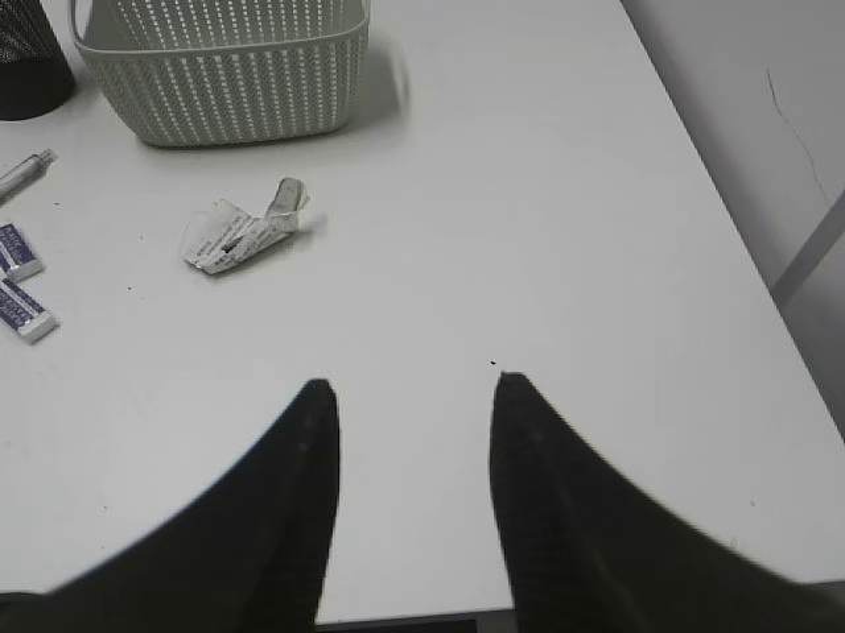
how far the waste paper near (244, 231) from gripper fingers
I need it in m. Reply in plain English. Answer: I estimate 0.339 m.
Forward distance along the approach axis, fingertips to the basket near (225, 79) in m? Reply in plain English. Answer: 0.377 m.
Tell me how to nudge the arm so it's aiming right at the basket. I need it in m. Reply in plain English. Answer: Move the gripper 0.127 m to the left and 0.021 m up.
